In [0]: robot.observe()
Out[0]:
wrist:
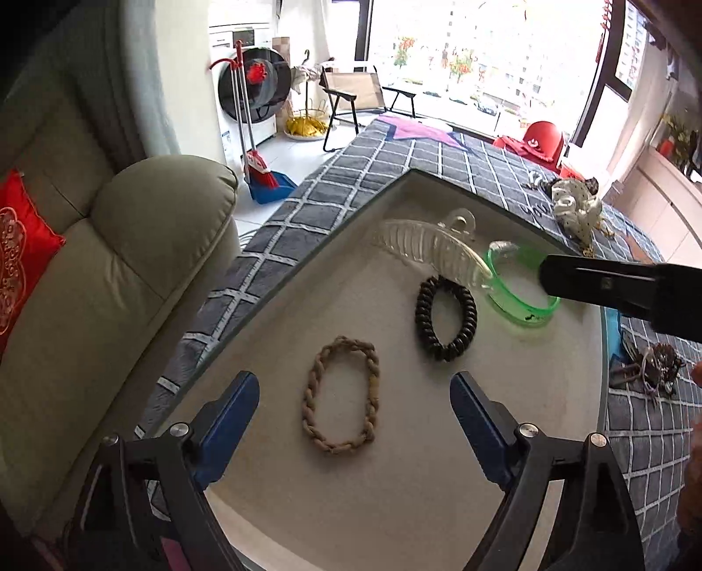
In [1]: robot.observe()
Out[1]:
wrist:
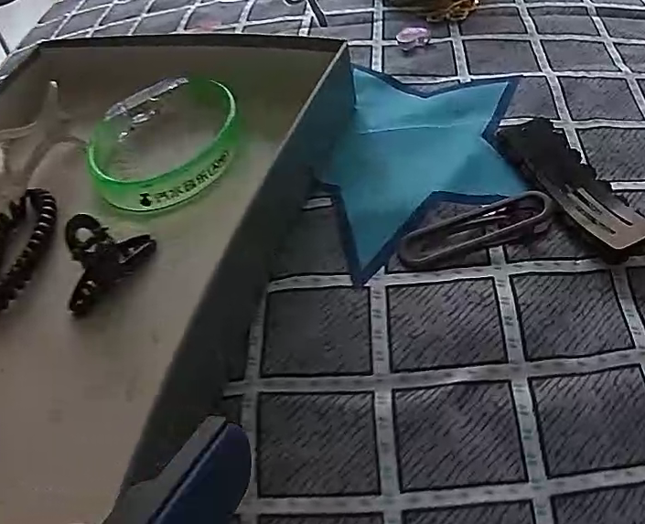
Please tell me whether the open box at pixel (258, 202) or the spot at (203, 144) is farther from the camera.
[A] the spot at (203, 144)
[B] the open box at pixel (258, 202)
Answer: A
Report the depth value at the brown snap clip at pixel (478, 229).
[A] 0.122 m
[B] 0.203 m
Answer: B
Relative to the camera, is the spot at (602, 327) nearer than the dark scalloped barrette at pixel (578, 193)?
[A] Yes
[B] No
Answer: A
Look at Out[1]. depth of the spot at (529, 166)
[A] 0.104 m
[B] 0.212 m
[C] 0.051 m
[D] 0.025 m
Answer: B
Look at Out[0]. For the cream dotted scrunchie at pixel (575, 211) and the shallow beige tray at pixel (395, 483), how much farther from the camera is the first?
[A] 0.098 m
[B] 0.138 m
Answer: B
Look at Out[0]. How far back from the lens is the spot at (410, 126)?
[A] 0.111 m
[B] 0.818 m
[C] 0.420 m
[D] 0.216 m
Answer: C
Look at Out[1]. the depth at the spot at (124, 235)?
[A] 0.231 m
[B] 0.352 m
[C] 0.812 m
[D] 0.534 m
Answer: A
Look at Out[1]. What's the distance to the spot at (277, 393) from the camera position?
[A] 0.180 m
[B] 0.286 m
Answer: A
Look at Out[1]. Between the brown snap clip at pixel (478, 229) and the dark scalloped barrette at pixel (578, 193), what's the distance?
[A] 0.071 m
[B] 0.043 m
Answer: B
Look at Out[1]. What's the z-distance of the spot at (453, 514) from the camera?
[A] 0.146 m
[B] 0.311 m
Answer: A
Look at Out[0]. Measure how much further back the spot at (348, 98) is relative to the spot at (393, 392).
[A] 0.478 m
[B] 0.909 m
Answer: B
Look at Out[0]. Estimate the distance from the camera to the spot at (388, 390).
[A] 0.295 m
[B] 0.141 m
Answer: B
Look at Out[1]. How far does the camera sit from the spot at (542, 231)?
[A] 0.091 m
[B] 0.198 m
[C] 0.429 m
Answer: B
